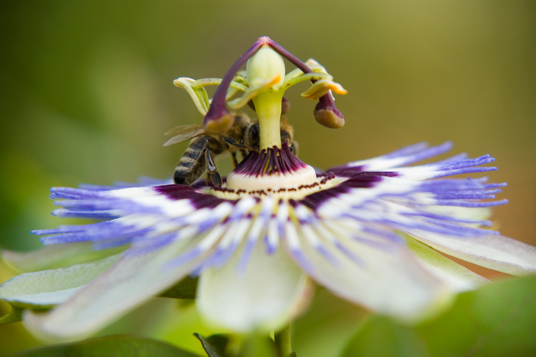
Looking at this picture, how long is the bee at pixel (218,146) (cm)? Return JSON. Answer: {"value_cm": 1.4}
